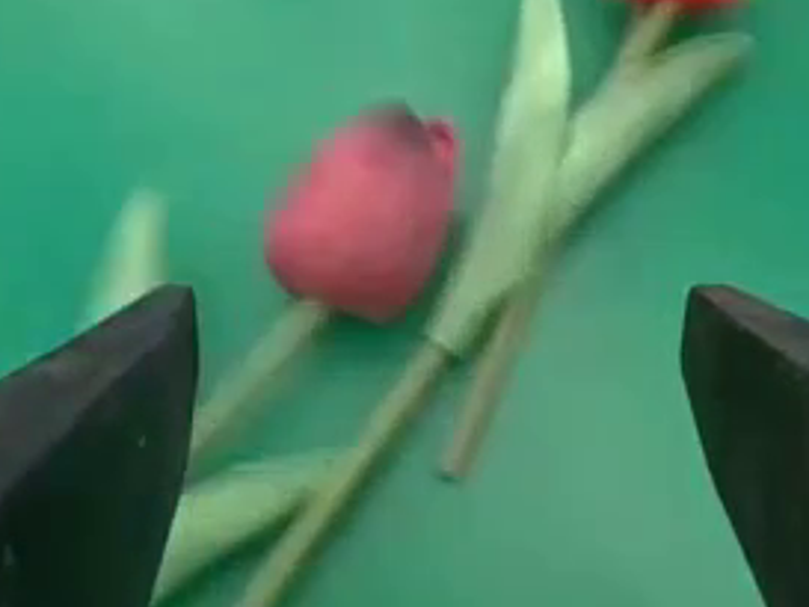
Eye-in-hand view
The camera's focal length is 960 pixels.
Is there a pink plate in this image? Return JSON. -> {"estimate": false}
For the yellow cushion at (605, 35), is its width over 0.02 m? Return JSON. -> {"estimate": null}
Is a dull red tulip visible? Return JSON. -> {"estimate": true}
